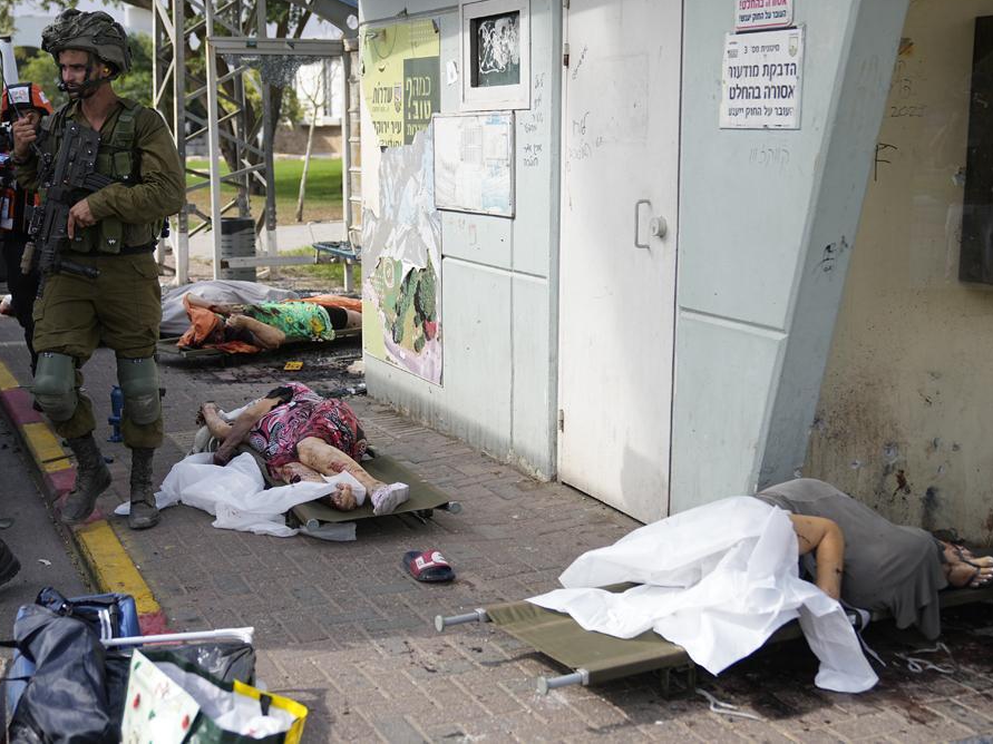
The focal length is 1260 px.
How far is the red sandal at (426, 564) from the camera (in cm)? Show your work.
Edge pixels: (404, 567), (452, 567)
True size ≈ 20.1 cm
Size in pixels = 452 − 404 = 48 px
Distance = focal length × true size ÷ size in pixels = 1260 × 20.1 ÷ 48 = 527.6 cm
